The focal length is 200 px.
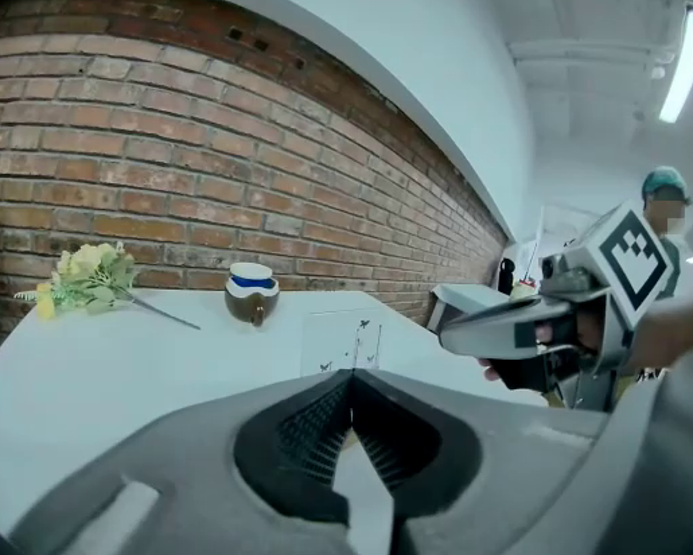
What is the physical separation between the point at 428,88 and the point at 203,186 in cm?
78.0

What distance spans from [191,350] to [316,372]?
0.205 metres

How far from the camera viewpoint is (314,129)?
1.663 ft

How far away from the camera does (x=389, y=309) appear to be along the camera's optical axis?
0.598 metres

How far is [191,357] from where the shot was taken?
0.736 feet

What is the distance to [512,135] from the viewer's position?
113.4 centimetres

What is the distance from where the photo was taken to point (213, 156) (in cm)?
39.3

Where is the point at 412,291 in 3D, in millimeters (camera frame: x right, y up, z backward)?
(378, -83, -1129)

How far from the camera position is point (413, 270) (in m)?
1.059

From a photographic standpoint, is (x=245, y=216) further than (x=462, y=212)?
No

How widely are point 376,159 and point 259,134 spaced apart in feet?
1.354

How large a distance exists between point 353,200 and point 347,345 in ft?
1.967

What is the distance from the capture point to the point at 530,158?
1.704 meters

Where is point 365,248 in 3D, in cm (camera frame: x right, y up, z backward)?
(7.4, 11.4, -78.8)

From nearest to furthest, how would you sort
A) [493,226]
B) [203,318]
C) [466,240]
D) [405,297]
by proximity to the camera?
[203,318] → [405,297] → [466,240] → [493,226]

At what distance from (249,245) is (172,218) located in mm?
206

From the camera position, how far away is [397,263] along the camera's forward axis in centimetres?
95.0

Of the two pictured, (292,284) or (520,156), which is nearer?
(292,284)

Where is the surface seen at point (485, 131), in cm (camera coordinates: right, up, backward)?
(76.9, 81.7, -84.0)

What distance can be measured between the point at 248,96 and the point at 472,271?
2.009m

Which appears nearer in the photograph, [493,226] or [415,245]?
[415,245]

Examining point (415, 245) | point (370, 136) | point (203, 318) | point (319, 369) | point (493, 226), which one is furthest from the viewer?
point (493, 226)

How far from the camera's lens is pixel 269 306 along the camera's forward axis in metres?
0.354
